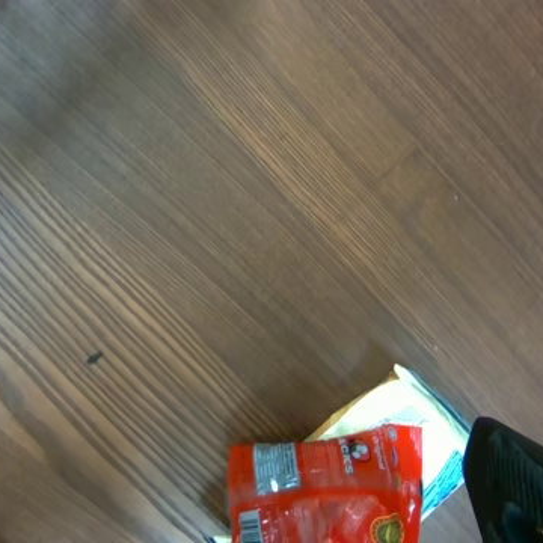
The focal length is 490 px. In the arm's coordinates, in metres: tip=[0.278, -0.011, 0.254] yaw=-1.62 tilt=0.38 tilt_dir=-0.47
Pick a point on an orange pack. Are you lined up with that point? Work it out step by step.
Orange pack: pixel (329, 490)
Where the gripper would land: (161, 279)
Gap right in the image ~ 0.112 m
Gap up in the image ~ -0.144 m
Image right, in the arm's axes = (cos(yaw), sin(yaw)) = (cos(-1.62), sin(-1.62)) = (-0.049, -0.999)
Image up, in the arm's axes = (-sin(yaw), cos(yaw)) = (0.999, -0.049)
Move = gap right * image right + gap up * image up = 0.112 * (-0.049, -0.999) + (-0.144) * (0.999, -0.049) = (-0.149, -0.105) m
New position = tip + move = (0.278, -0.011) + (-0.149, -0.105) = (0.129, -0.116) m
Distance to move = sqrt((-0.149)**2 + (-0.105)**2) = 0.182 m
Lined up (within 0.02 m)? 0.182 >= 0.02, so no
